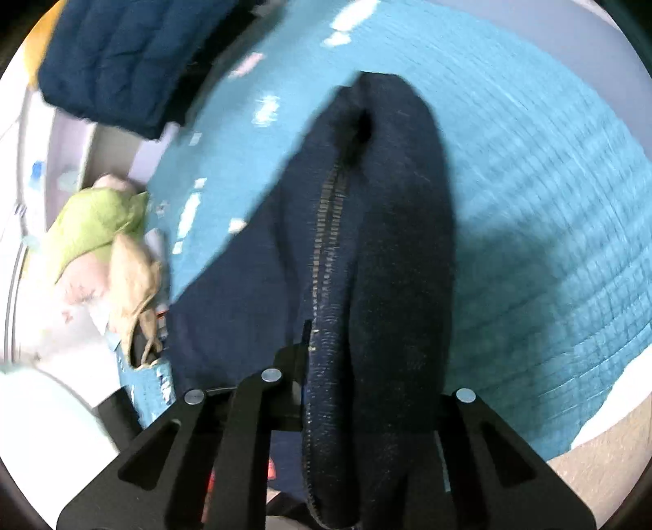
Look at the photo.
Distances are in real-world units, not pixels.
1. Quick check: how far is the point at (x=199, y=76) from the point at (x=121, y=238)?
roughly 22.1 inches
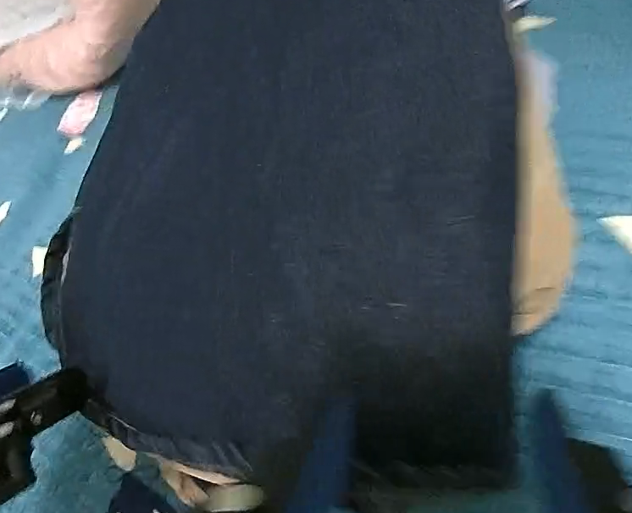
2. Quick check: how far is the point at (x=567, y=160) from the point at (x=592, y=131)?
roughly 1.1 inches
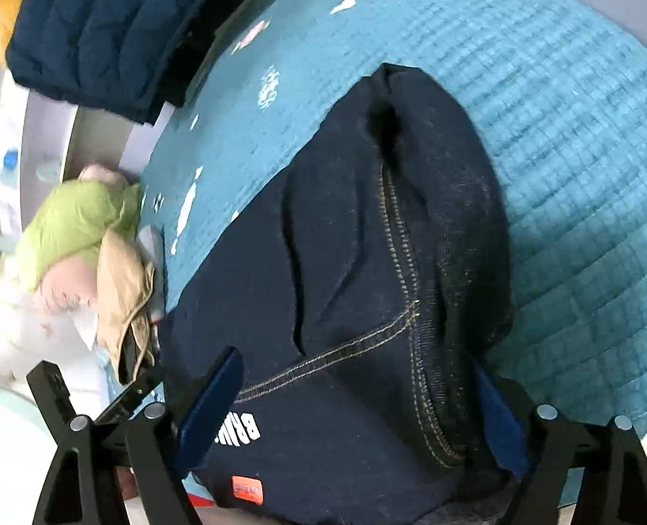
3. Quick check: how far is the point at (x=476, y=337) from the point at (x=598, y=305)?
roughly 2.4 inches
